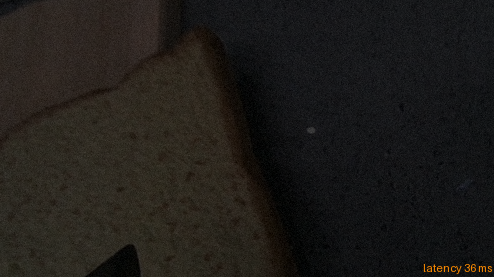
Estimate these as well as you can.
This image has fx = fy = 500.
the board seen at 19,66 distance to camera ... 24 cm
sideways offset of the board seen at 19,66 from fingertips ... 14 cm left
